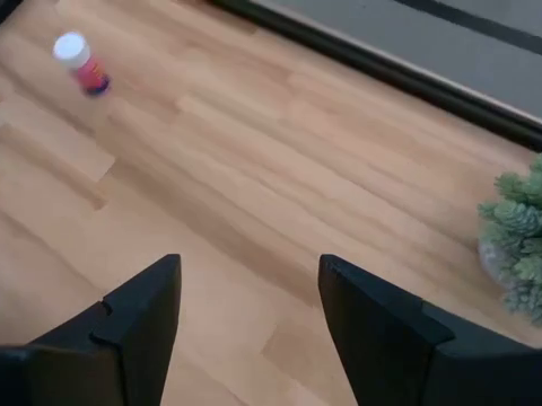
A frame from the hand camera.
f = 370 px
the white cap at (70, 45) est. width: 1.7 in
